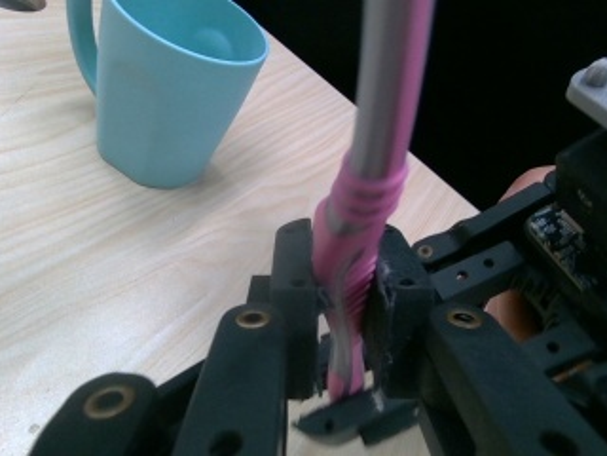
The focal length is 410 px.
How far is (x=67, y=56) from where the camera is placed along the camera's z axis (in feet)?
0.987

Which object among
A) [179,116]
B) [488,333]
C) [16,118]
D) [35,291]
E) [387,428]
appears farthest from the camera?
[16,118]

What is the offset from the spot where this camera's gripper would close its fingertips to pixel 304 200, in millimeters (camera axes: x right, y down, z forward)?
(-7, -29, 213)

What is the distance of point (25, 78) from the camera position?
26.8 centimetres

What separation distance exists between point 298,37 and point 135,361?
455 mm

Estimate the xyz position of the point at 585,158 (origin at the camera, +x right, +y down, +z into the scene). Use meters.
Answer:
(0.080, -0.020, 0.118)

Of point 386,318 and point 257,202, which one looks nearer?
point 386,318

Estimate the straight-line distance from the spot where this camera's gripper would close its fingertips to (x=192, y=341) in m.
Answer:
0.129

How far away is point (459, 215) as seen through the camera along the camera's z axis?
1.407ft

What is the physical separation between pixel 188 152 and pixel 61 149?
0.259 feet

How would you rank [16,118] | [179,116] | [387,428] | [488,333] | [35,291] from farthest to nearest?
[16,118]
[179,116]
[35,291]
[387,428]
[488,333]

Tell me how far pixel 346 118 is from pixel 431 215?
138mm

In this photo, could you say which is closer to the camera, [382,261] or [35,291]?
[382,261]

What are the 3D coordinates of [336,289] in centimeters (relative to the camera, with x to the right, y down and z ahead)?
(0.7, 1.3, 8.5)

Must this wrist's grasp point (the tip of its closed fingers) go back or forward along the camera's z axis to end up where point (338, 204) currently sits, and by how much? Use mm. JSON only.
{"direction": "back", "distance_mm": 40}

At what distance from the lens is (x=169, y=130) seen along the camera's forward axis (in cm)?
22.6

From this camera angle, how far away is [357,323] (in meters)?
0.092

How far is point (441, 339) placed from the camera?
68 mm

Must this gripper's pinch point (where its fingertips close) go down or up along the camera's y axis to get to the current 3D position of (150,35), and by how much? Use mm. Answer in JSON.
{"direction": "up", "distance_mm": 95}

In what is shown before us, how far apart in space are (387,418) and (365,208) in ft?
0.269

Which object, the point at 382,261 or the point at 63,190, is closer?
the point at 382,261

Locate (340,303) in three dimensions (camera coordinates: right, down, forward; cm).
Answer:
(0.8, 1.6, 8.7)

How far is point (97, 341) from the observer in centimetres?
19.0

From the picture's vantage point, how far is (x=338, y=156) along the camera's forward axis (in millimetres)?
391

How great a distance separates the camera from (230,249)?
0.857ft

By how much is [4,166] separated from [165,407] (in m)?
0.226

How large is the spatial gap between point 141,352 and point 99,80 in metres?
0.148
